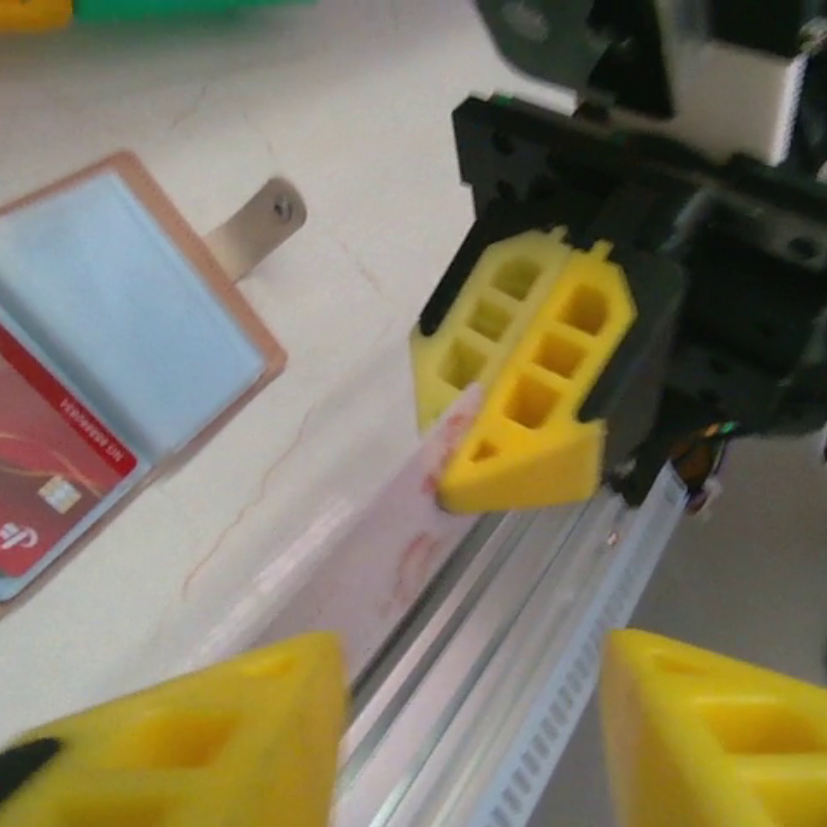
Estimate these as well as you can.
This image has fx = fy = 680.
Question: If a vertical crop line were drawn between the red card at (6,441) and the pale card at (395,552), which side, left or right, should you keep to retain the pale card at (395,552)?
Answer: right

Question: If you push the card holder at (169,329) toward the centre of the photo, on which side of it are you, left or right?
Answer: left

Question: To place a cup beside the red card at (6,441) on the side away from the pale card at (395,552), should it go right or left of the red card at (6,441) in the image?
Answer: left

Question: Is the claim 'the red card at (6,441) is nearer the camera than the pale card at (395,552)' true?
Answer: no

